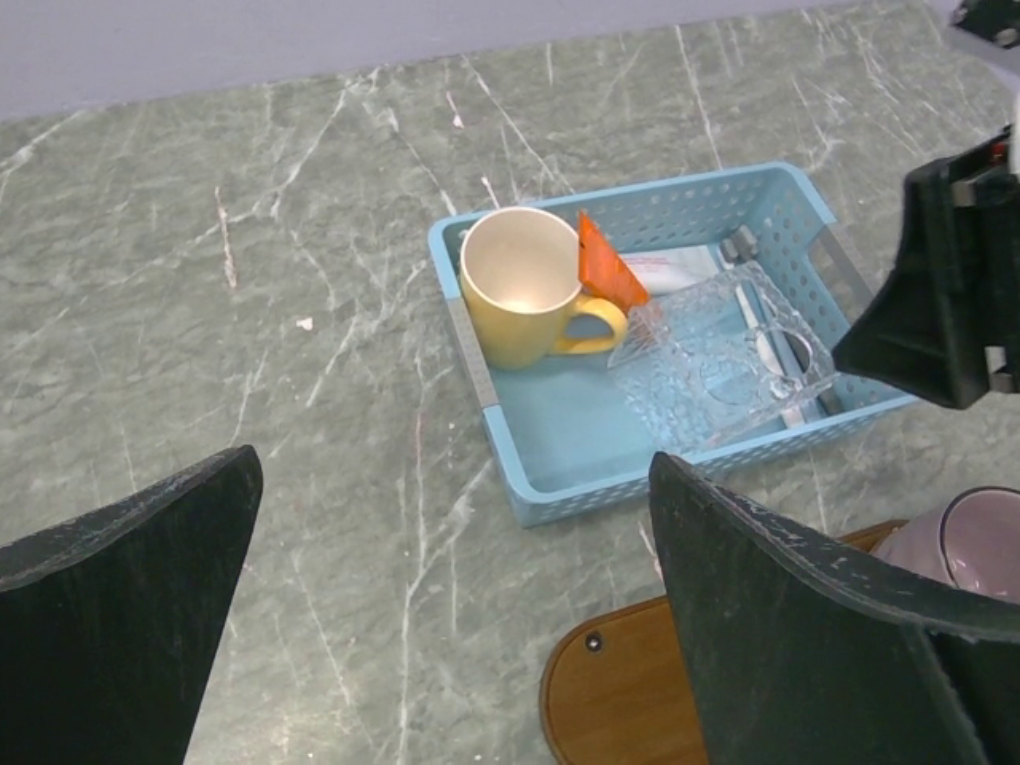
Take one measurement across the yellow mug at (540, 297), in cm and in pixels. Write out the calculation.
Real size ~ 10.9 cm
Edge pixels: (509, 207), (561, 355)
Size in the image = sqrt((561 - 509)**2 + (355 - 207)**2) = 157 px
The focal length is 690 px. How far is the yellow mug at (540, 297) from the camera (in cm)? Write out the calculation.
Distance from the camera = focal length * real size / size in the image = 690 * 10.9 / 157 = 47.9 cm
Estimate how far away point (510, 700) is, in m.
0.409
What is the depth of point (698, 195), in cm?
52.3
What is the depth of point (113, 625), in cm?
9.2
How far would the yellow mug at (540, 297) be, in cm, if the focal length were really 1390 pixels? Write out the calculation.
Distance from the camera = focal length * real size / size in the image = 1390 * 10.9 / 157 = 96.5 cm
